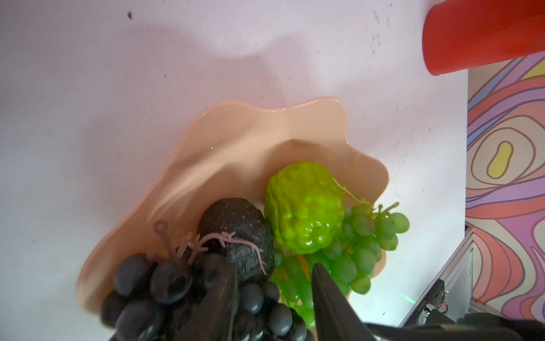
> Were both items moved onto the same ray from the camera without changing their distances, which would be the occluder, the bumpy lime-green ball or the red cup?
The bumpy lime-green ball
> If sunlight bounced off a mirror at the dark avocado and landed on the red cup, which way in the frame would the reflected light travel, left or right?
Right
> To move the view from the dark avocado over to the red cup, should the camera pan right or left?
Right
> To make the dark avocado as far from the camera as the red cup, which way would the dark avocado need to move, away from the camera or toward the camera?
Away from the camera
